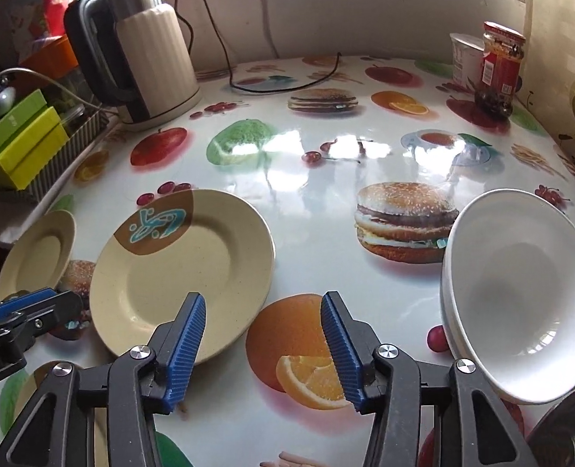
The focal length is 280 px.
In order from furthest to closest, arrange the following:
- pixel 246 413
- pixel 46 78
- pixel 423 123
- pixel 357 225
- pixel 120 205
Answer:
pixel 46 78
pixel 423 123
pixel 120 205
pixel 357 225
pixel 246 413

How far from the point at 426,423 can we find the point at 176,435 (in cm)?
14.8

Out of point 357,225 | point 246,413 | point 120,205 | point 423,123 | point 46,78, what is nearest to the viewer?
point 246,413

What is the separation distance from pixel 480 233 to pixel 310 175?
0.16 metres

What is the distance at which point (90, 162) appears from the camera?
1.081 feet

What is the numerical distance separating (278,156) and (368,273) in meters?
0.15

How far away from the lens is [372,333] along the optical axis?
9.0 cm

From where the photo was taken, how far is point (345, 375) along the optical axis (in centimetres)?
8.3

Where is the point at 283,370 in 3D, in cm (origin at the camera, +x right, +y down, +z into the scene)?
(-0.1, 8.1, 14.8)

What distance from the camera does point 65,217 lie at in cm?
23.5

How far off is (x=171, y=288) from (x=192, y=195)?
81 millimetres

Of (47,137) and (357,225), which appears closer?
(357,225)

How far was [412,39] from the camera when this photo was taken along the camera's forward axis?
0.41 m

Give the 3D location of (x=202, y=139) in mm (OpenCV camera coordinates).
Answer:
(-102, -114, 307)

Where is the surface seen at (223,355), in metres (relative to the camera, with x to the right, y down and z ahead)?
(-0.039, 0.076, 0.157)

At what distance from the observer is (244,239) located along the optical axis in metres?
0.19

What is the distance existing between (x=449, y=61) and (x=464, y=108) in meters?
0.24

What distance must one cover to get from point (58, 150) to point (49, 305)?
366 millimetres

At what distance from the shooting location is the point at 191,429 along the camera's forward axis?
0.419 feet

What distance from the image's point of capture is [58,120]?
13.18 inches

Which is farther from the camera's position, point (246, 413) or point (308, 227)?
point (308, 227)

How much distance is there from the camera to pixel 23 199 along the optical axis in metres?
0.30

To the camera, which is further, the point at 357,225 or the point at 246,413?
the point at 357,225
